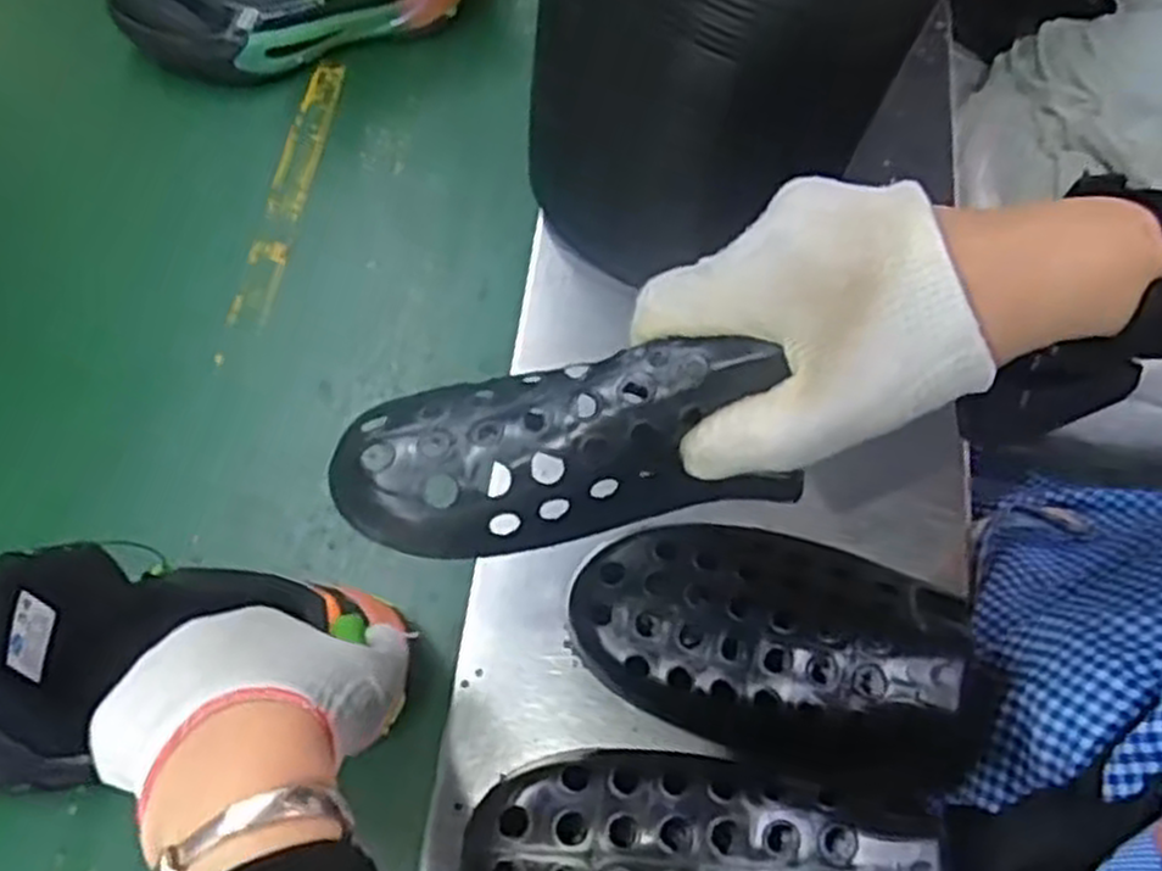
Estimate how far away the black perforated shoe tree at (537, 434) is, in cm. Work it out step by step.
Edges: (332, 458), (788, 375)
Physical size ≈ 14.5 cm
Apparent size = √((788 − 332)² + (458 − 375)²) = 463 px
Focal length ≈ 920 px
Depth = focal length × physical size ÷ apparent size = 920 × 14.5 ÷ 463 = 28.8 cm
